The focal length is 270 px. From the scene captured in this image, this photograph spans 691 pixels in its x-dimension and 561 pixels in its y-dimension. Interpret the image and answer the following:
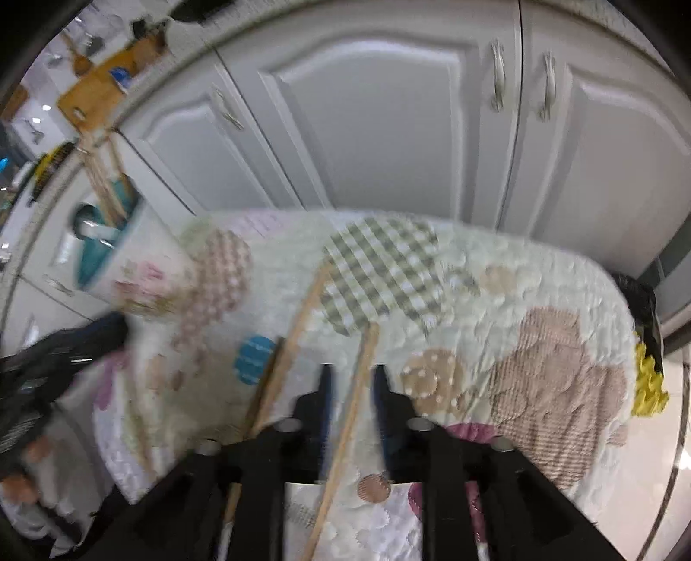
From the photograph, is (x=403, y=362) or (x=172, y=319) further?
(x=172, y=319)

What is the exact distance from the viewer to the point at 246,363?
0.679ft

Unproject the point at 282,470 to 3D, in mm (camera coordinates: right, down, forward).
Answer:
(-18, 45, 61)

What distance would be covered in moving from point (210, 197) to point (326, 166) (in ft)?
1.348

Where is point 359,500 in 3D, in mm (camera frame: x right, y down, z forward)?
(7, 128, 141)

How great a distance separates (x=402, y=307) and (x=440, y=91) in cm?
32.2

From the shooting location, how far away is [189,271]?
0.852 feet

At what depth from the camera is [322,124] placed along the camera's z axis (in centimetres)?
37.8

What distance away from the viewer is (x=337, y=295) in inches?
8.30

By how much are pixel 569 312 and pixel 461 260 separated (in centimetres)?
10.0

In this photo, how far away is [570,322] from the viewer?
14.9 cm

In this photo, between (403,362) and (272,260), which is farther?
(272,260)

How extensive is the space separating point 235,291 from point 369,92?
1.115 feet

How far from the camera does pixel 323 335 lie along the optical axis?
7.88 inches

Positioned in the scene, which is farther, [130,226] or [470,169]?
[470,169]

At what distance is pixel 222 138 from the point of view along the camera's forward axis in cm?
43.9

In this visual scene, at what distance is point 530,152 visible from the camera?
292 millimetres

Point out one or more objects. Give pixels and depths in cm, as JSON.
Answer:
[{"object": "chopstick", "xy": [365, 345], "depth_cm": 18.8}]
